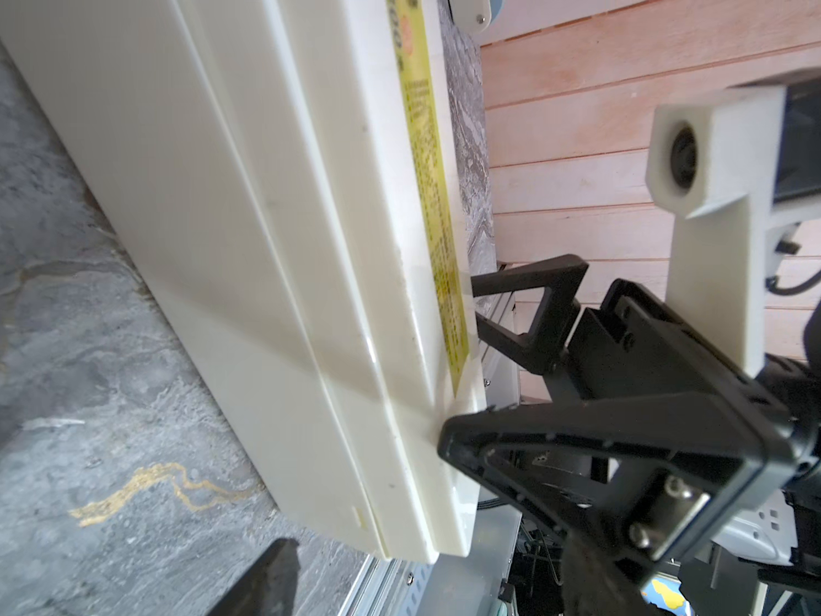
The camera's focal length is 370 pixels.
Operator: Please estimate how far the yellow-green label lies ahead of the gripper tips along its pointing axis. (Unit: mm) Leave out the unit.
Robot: 52
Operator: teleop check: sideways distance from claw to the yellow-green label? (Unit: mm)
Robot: 5 to the left
